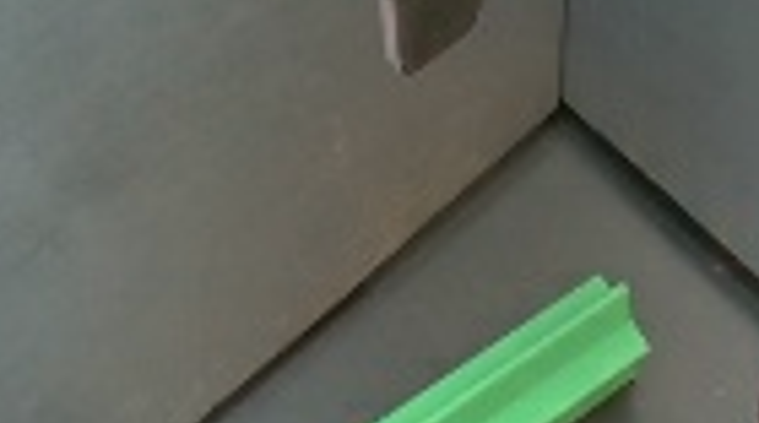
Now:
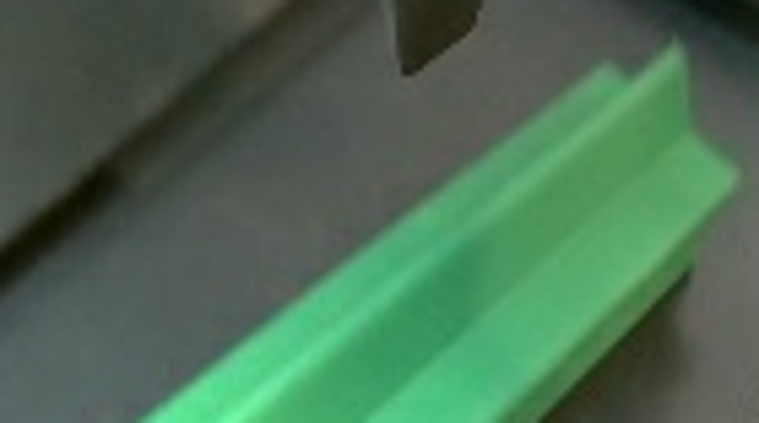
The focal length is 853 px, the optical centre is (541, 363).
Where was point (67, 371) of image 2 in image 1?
[345, 387]
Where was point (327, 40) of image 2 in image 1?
[472, 219]
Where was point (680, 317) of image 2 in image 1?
[626, 403]
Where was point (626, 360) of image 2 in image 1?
[595, 422]
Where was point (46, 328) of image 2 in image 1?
[336, 364]
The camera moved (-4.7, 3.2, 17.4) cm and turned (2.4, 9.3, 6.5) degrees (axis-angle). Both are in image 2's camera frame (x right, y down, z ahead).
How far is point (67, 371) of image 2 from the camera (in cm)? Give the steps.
Same point in image 1: (345, 387)
Lens distortion: small
Without the rotation = (345, 387) rotated by (-2.4, -9.3, -6.5) degrees = (198, 456)
Shift in x = 198 - 67 = 131 px
Pixels from centre = 198 - 541 = -343 px
Depth = (focal length * move right - pixels from centre * move ahead) / shift = (853 * (-4.7) - (-343) * 17.4) / 131 = (-4009.1 - (-5968.2)) / 131 = 1959.1 / 131 = 15.0 cm
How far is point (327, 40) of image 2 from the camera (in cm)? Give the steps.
Same point in image 1: (472, 219)
Lens distortion: small, but non-square pixels can throw off triangulation
Estimated depth ≈ 20.3 cm
